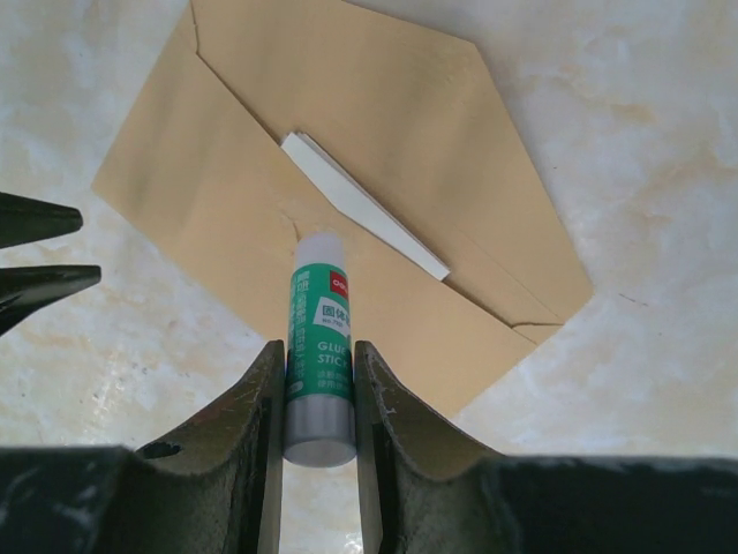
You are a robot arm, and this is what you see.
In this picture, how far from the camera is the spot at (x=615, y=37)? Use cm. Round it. Around 19 cm
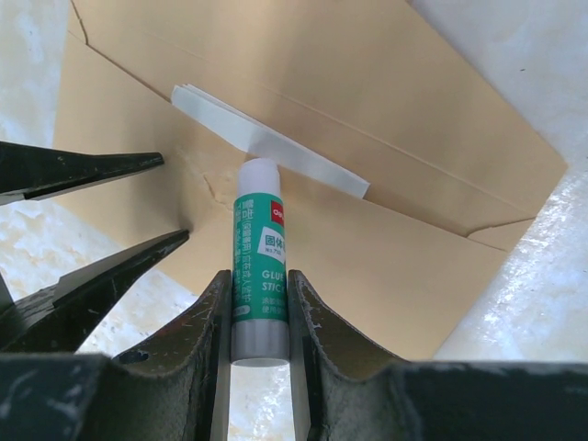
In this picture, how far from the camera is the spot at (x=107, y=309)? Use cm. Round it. Around 14 cm
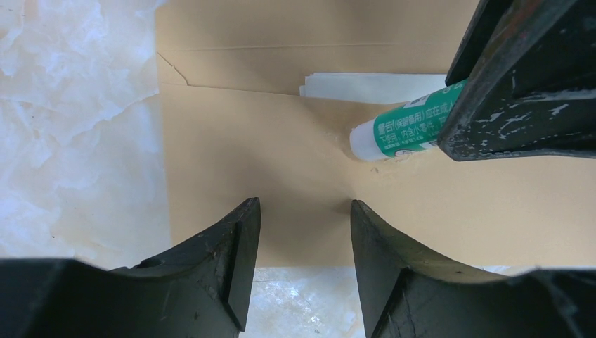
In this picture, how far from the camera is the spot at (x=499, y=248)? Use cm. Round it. Around 15 cm
